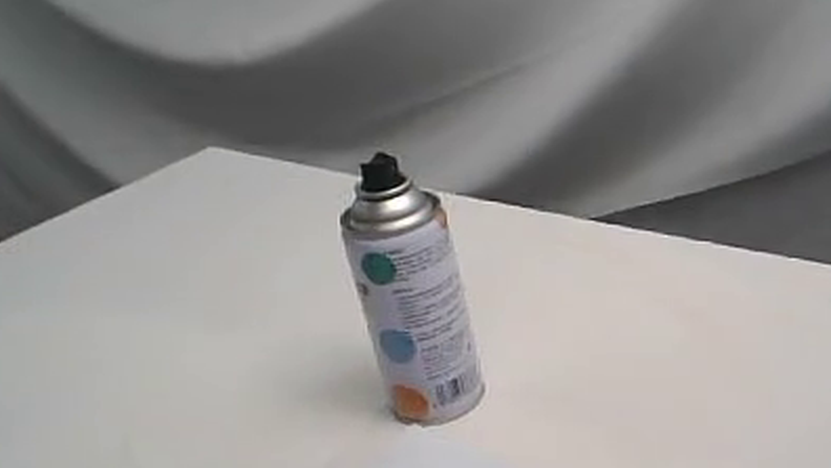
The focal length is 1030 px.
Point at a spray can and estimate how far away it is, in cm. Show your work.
Pixel: (397, 240)
Edge pixels: (376, 156), (444, 420)
Size in the image = sqrt((444 - 376)^2 + (420 - 156)^2) = 273 px
Actual size ≈ 16.1 cm
Distance = focal length * actual size / size in the image = 1030 * 16.1 / 273 = 60.7 cm
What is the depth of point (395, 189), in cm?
57.0
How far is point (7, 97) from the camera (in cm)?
181.6
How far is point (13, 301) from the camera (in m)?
0.863
